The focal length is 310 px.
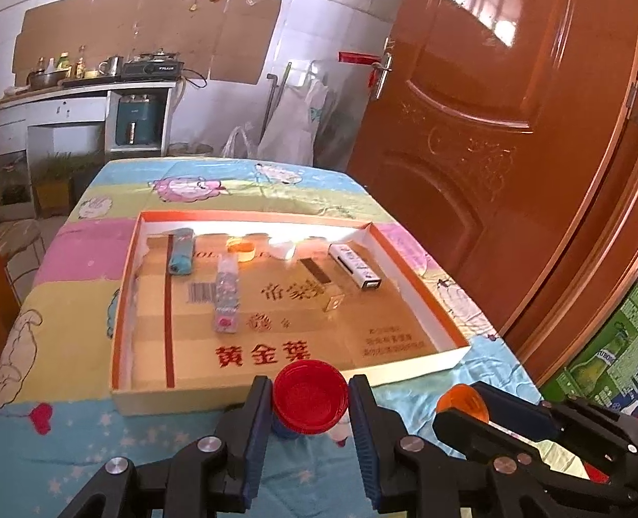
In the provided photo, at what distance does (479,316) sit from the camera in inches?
14.92

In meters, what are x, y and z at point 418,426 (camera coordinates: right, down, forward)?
(0.081, 0.131, 0.215)

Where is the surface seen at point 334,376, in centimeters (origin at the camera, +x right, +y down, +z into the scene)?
(0.6, 4.7, 12.0)

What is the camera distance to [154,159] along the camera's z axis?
549mm

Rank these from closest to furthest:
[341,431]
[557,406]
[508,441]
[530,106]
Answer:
[508,441], [557,406], [341,431], [530,106]

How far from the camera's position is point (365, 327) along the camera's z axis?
0.292m

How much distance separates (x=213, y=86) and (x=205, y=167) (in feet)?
5.130

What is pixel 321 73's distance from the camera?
1916mm

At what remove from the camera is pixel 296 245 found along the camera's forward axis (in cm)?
38.2

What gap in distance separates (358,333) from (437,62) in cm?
84.9

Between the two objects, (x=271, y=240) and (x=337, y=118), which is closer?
(x=271, y=240)

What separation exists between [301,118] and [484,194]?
101.6 centimetres

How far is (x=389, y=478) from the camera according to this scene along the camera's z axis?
0.207 feet

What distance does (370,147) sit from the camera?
1053 millimetres

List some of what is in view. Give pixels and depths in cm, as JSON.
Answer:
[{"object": "red cap", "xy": [310, 396], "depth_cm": 11.8}]

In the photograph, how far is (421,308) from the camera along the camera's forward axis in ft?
1.082

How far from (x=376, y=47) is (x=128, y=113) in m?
1.730

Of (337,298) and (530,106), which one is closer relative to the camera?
(337,298)
